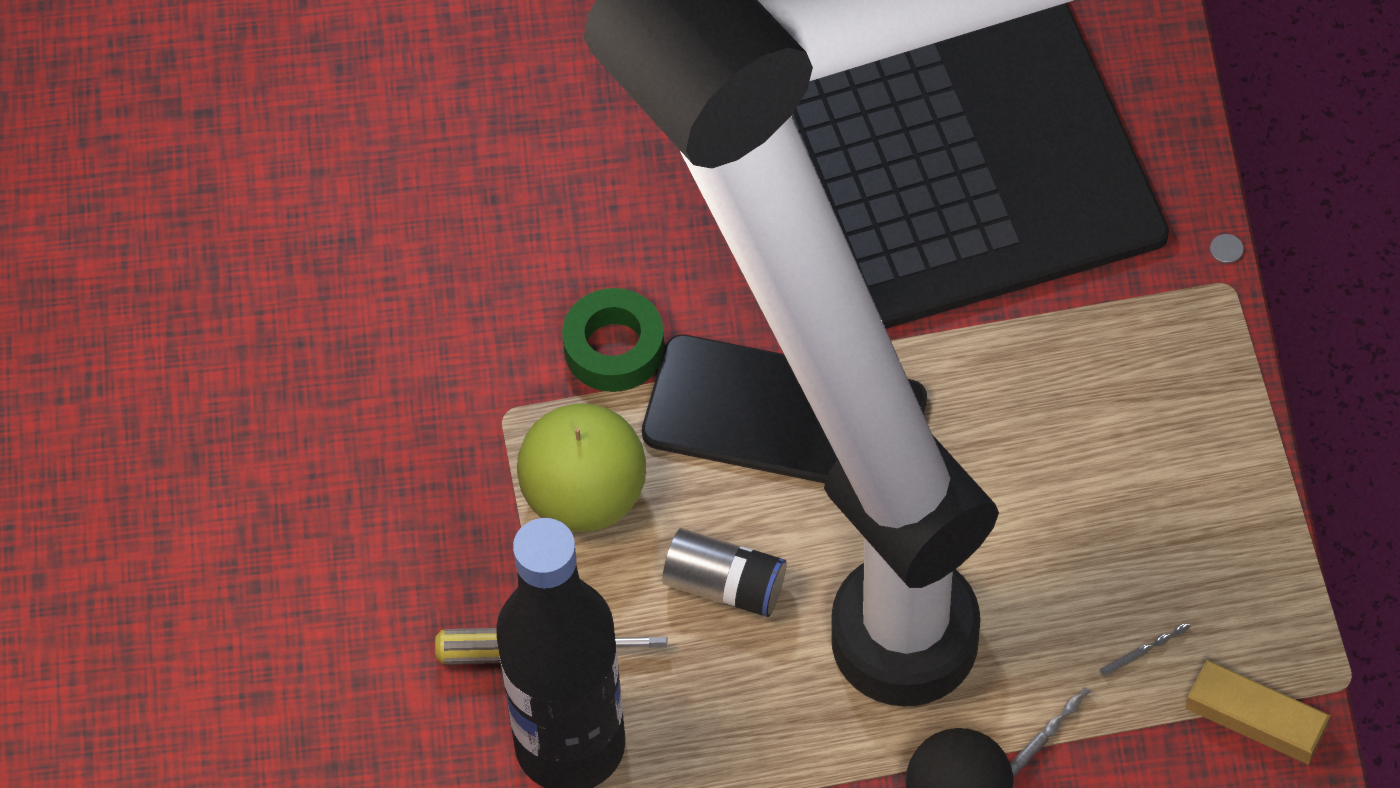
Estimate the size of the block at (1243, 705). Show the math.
True size ~ 7.3 cm
Edge pixels: (1194, 683), (1320, 740)
Size in the image = sqrt((1320 - 1194)**2 + (740 - 683)**2) = 138 px
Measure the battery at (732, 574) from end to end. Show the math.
True size ~ 6.5 cm
Edge pixels: (667, 554), (780, 589)
Size in the image = sqrt((780 - 667)**2 + (589 - 554)**2) = 118 px
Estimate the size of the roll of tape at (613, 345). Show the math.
True size ~ 6.1 cm
Edge pixels: (613, 288), (613, 391)
Size in the image = 391 - 288 = 103 px
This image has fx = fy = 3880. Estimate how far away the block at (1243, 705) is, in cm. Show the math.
Depth = focal length * true size / size in the image = 3880 * 7.3 / 138 = 205.2 cm
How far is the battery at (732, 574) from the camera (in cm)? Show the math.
Depth = focal length * true size / size in the image = 3880 * 6.5 / 118 = 213.7 cm
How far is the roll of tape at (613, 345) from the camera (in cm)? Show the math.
Depth = focal length * true size / size in the image = 3880 * 6.1 / 103 = 229.8 cm
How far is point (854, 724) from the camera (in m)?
2.093
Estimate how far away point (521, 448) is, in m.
2.129
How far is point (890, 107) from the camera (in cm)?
227.6
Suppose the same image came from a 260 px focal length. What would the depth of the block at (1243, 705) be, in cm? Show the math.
Depth = focal length * true size / size in the image = 260 * 7.3 / 138 = 13.8 cm
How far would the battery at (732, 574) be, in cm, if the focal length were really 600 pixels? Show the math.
Depth = focal length * true size / size in the image = 600 * 6.5 / 118 = 33.1 cm
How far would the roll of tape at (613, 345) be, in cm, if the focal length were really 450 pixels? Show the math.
Depth = focal length * true size / size in the image = 450 * 6.1 / 103 = 26.7 cm
